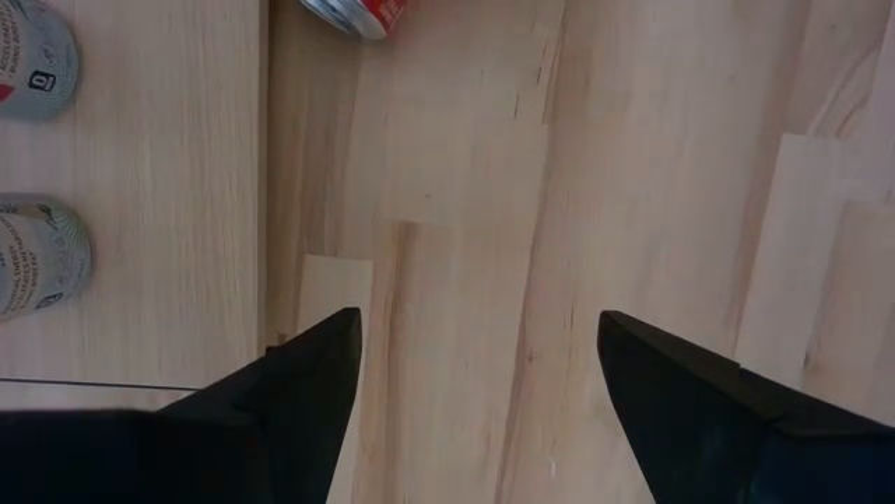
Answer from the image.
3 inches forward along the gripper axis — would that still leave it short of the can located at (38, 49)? Yes.
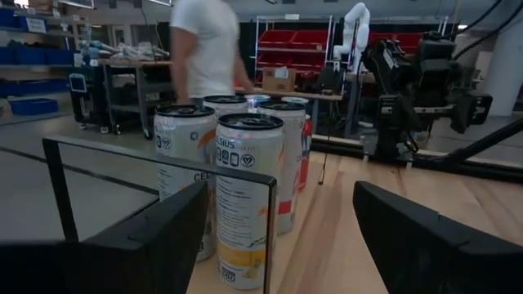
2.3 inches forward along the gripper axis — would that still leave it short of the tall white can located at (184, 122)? Yes.
